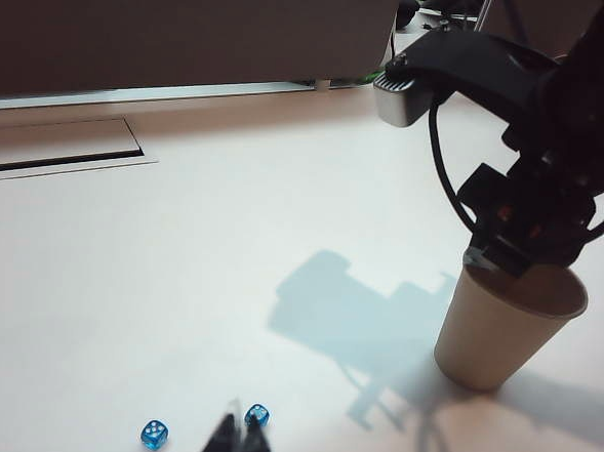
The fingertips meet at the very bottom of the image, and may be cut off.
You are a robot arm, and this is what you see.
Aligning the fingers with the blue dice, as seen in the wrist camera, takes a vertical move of 5.7 inches down.
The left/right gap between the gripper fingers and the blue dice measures 2.6 inches left.
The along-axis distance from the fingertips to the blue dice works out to 4.6 inches.
